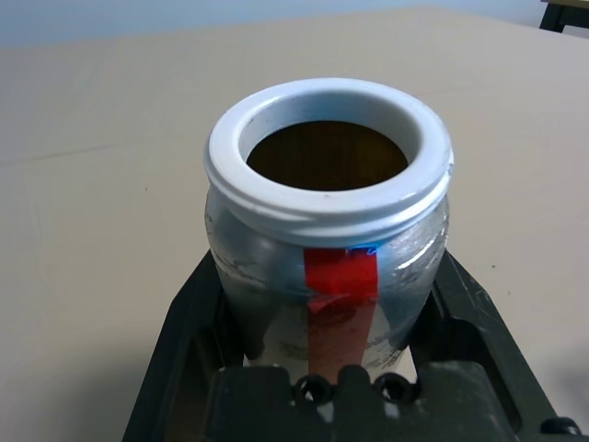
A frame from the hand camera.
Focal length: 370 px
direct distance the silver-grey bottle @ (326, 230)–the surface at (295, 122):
3.7 cm
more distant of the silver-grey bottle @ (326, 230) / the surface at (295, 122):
The surface at (295, 122)
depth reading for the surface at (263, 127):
8.4 cm
